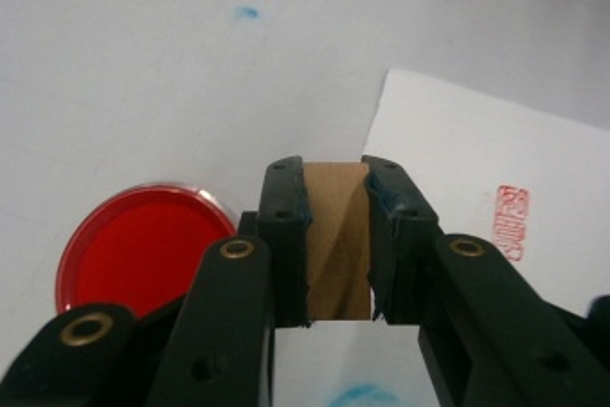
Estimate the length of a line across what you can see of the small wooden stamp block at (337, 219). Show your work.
Real size ~ 3.9 cm
Edge pixels: (336, 162), (339, 319)
Size in the image = sqrt((339 - 336)**2 + (319 - 162)**2) = 157 px
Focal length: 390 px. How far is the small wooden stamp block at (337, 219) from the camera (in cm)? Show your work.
Distance from the camera = focal length * real size / size in the image = 390 * 3.9 / 157 = 9.7 cm
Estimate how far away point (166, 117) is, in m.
0.18
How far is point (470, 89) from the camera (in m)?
0.18
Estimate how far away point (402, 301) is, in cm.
8.4
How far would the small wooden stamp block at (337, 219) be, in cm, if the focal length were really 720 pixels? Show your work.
Distance from the camera = focal length * real size / size in the image = 720 * 3.9 / 157 = 17.9 cm
